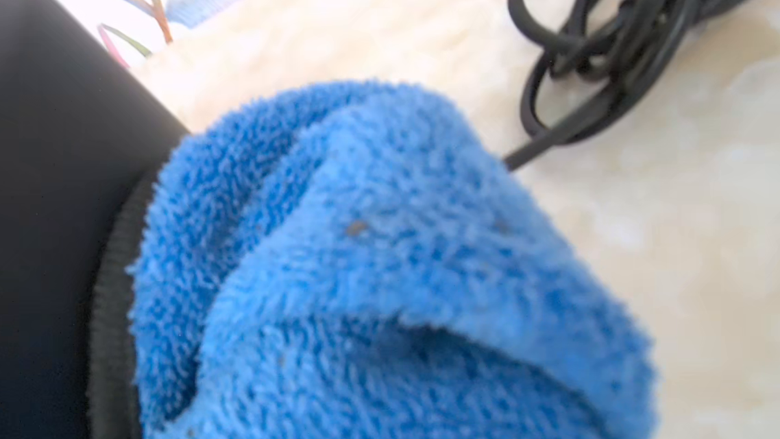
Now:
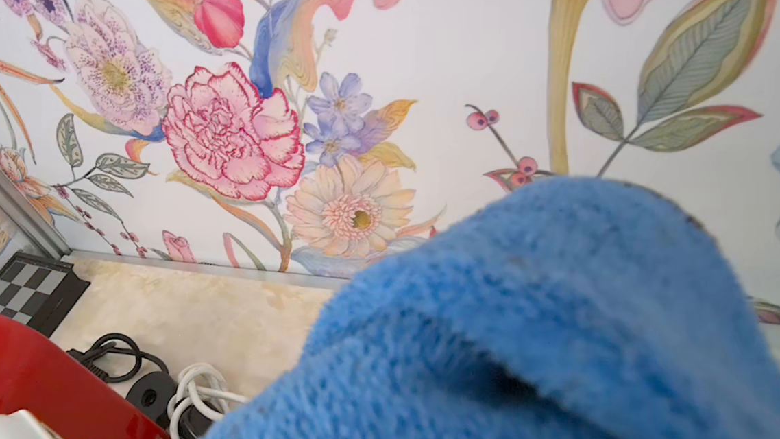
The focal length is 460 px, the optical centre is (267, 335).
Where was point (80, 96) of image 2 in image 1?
out of view
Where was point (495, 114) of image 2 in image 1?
out of view
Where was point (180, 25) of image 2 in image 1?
out of view
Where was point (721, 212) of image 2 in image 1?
out of view
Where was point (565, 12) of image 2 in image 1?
out of view
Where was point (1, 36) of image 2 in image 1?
out of view
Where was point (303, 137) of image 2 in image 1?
out of view
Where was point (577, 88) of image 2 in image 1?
out of view
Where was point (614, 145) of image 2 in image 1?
out of view
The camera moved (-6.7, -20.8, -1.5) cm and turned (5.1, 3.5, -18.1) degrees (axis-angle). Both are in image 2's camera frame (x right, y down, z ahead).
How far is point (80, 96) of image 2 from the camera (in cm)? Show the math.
In image 1: out of view, so can't triangulate
Depth ≈ 47.1 cm
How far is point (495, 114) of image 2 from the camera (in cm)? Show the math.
In image 1: out of view, so can't triangulate
Depth ≈ 30.6 cm
